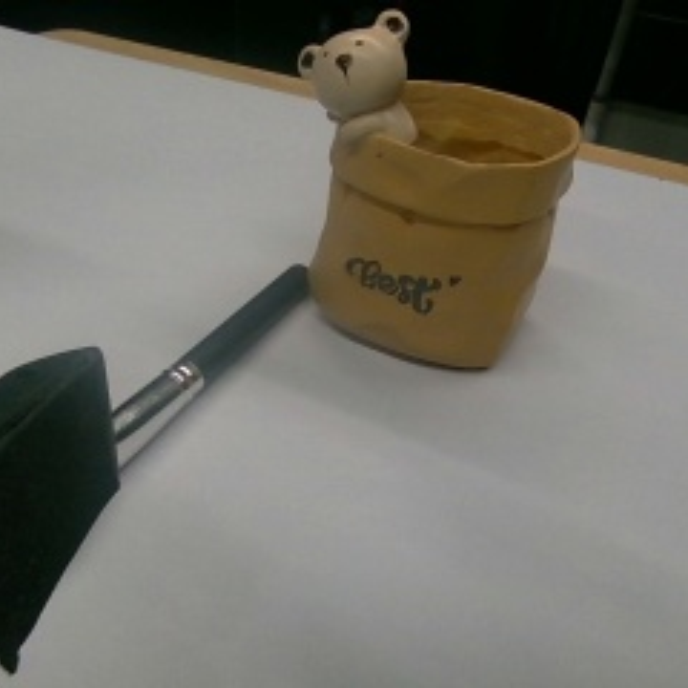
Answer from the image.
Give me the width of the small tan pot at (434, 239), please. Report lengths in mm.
I'd estimate 71 mm.
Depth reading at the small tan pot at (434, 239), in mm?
The camera is 186 mm from the small tan pot at (434, 239).
